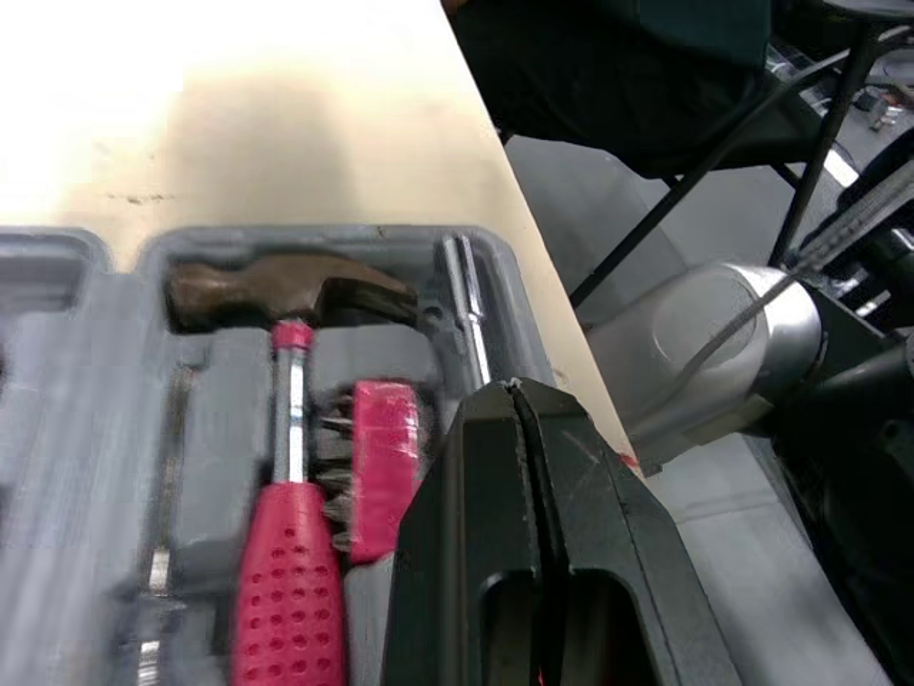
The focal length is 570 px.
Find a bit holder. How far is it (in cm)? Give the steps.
Location: (379, 472)
Edges: (382, 558), (391, 382)
Apparent size = √((391 - 382)² + (558 - 382)²) = 176 px
Actual size ≈ 4.4 cm
Distance from the camera = focal length · actual size / apparent size = 570 · 4.4 / 176 = 14.2 cm
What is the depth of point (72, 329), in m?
0.146
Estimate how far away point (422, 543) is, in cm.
6.3
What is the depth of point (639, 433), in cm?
30.9
